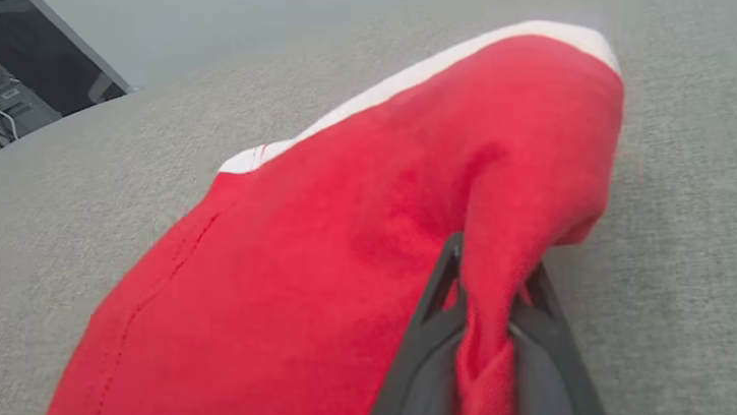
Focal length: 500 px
depth of the surface at (314, 84)
31.9 cm.
Not the pixel distance, the real one: how far is the surface at (66, 272) from the surface at (689, 403)?
30.8 cm.
Where along the depth axis is the surface at (18, 15), counting from the camera?
148.5 cm.
Tell me the distance from the camera to the surface at (730, 14).
18.6 cm.
Check which of the surface at (66, 272) and the surface at (689, 403) is farther from the camera.
The surface at (66, 272).
